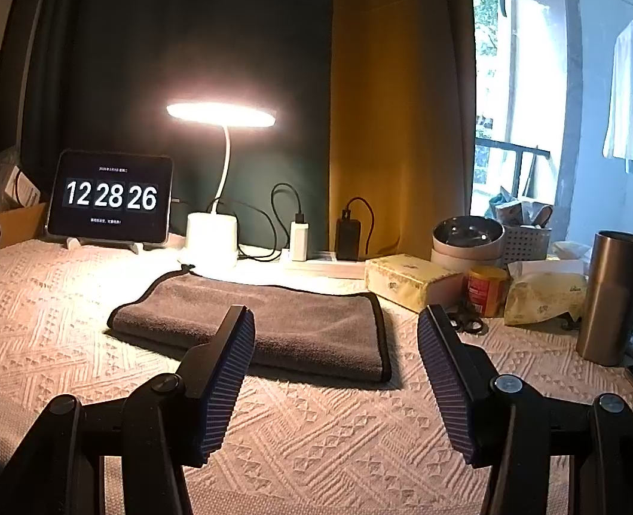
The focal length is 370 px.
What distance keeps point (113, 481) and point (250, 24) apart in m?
0.69

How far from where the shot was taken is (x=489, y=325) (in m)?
0.45

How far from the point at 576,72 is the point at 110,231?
8.499 feet

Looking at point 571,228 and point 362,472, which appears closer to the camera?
point 362,472

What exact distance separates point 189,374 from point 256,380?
253mm

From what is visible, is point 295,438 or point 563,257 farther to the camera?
point 563,257

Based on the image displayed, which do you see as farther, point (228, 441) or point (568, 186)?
point (568, 186)

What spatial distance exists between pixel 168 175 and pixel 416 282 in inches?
19.49

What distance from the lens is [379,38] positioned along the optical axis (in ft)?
1.84

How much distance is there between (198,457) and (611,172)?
2.56m

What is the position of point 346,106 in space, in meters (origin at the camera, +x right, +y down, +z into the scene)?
(0.053, -0.270, 0.619)

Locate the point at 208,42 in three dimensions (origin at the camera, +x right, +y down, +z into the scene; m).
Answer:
(-0.212, -0.398, 0.590)

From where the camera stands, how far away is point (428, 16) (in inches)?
20.14

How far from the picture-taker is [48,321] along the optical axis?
1.106ft

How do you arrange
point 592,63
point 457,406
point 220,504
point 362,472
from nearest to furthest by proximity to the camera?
point 457,406
point 220,504
point 362,472
point 592,63

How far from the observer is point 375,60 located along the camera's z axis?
0.58 m

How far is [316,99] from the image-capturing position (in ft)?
2.01

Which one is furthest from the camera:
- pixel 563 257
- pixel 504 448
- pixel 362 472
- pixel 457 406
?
pixel 563 257

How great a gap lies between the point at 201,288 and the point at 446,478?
370 mm

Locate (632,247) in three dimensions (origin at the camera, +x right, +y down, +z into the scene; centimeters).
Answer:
(33.6, 0.2, 28.7)

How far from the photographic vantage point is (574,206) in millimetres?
1966

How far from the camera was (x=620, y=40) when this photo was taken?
3.983 ft

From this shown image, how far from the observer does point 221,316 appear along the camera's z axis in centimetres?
41.8
